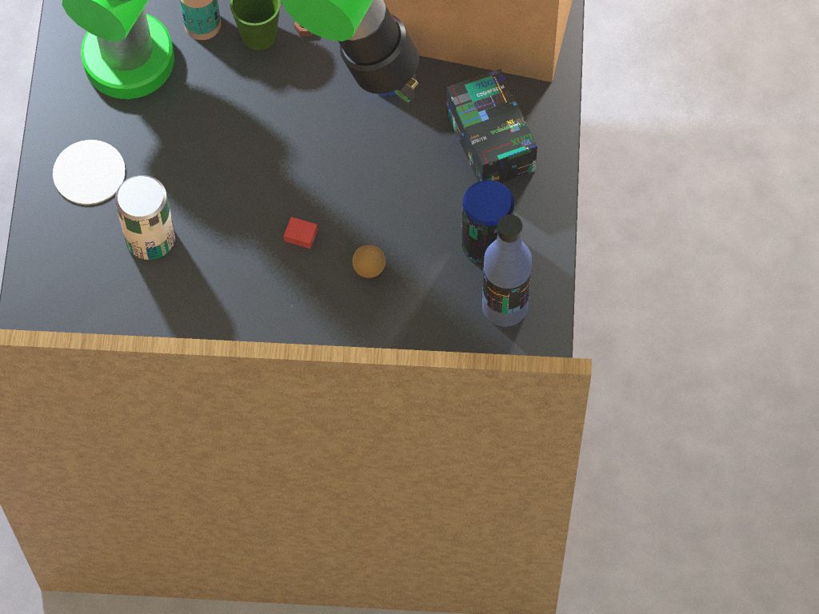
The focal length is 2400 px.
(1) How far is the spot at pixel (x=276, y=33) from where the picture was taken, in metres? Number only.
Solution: 3.29
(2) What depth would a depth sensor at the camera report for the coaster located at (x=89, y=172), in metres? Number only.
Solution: 3.22
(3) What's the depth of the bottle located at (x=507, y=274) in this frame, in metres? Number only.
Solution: 2.99
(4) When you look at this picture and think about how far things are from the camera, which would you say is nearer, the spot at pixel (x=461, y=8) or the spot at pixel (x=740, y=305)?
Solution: spot at pixel (x=461, y=8)
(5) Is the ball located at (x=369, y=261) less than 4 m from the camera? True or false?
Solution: true
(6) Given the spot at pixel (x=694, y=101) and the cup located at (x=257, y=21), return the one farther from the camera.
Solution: spot at pixel (x=694, y=101)
